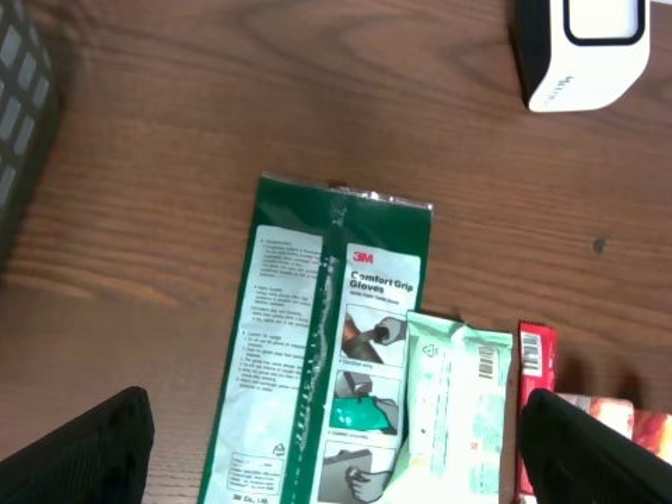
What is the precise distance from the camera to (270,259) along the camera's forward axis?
341 mm

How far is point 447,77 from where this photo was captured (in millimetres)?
408

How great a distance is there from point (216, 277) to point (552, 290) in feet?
0.882

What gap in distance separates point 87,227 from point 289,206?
15.1 centimetres

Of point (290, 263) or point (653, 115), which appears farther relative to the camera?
point (653, 115)

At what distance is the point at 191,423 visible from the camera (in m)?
0.313

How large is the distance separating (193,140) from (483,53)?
0.898ft

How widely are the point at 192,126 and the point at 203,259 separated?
0.363ft

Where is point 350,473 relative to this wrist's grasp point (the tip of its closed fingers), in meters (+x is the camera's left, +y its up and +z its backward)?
(-0.012, -0.116, -0.211)

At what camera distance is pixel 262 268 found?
33.9cm

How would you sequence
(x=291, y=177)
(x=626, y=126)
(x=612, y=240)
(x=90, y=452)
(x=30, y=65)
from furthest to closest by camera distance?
(x=626, y=126)
(x=612, y=240)
(x=291, y=177)
(x=30, y=65)
(x=90, y=452)

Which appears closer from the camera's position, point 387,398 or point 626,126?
point 387,398

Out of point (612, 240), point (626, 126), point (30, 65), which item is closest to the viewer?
point (30, 65)

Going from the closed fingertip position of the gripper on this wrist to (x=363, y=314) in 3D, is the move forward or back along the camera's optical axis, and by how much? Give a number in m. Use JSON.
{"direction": "forward", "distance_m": 0.242}

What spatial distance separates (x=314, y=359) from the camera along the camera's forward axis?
32.2cm

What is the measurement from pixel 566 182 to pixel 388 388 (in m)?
0.240

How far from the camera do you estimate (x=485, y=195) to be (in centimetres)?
38.5

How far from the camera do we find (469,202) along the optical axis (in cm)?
38.1

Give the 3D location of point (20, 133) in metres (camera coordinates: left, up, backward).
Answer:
(0.207, 0.078, -0.294)

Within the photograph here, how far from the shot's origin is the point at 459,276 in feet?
1.197

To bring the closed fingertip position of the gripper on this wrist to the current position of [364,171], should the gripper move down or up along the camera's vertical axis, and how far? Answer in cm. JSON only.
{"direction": "up", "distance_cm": 10.0}

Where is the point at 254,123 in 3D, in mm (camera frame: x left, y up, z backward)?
(67, 105, -373)

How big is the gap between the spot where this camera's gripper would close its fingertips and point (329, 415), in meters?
0.232

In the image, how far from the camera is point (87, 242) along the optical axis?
0.332 meters

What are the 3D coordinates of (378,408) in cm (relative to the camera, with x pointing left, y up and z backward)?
(-3.0, -11.0, -31.9)

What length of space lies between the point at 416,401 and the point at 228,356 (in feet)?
0.442
